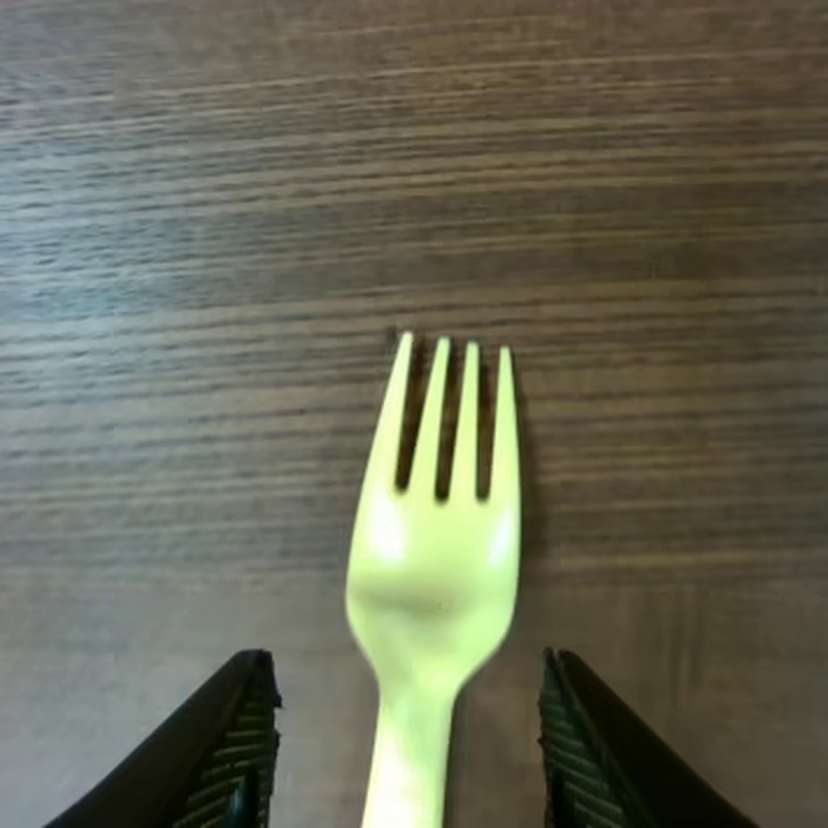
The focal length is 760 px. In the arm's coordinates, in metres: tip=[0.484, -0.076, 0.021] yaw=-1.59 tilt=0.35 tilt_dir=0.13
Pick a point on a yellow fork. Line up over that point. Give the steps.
Yellow fork: at (436, 547)
Spot straight below the gripper: (413, 623)
Offset right in the picture: about 0.003 m
Offset up in the picture: about 0.011 m
Picture right, in the arm's axes = (cos(yaw), sin(yaw)) = (cos(-1.59), sin(-1.59)) = (-0.019, -1.000)
Picture up, in the arm's axes = (-sin(yaw), cos(yaw)) = (1.000, -0.019)
Move = offset right * picture right + offset up * picture up = 0.003 * (-0.019, -1.000) + 0.011 * (1.000, -0.019) = (0.011, -0.003) m
New position = tip + move = (0.484, -0.076) + (0.011, -0.003) = (0.495, -0.079) m
Length of the move = sqrt(0.011^2 + (-0.003)^2) = 0.011 m
Lined up to begin with (within 0.02 m)? 0.011 < 0.02, so yes
